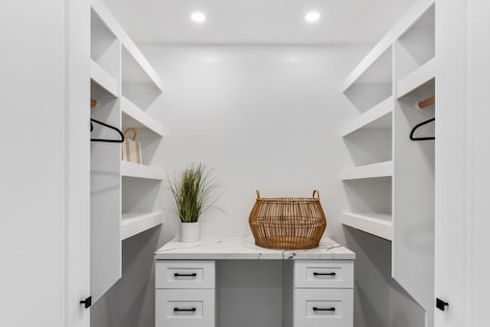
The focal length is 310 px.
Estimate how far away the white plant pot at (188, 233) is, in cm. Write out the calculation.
Edge pixels: (189, 222), (189, 242)
Real span ≈ 15.0 cm
Span in the image = 242 - 222 = 20 px
Distance = focal length * real span / span in the image = 310 * 15.0 / 20 = 232.5 cm
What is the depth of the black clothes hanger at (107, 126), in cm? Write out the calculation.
Edge pixels: (90, 138), (124, 138)
Real span ≈ 17.1 cm
Span in the image = 124 - 90 = 34 px
Distance = focal length * real span / span in the image = 310 * 17.1 / 34 = 155.9 cm
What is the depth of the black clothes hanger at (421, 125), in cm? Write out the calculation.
Edge pixels: (408, 137), (435, 137)
Real span ≈ 12.4 cm
Span in the image = 435 - 408 = 27 px
Distance = focal length * real span / span in the image = 310 * 12.4 / 27 = 142.4 cm
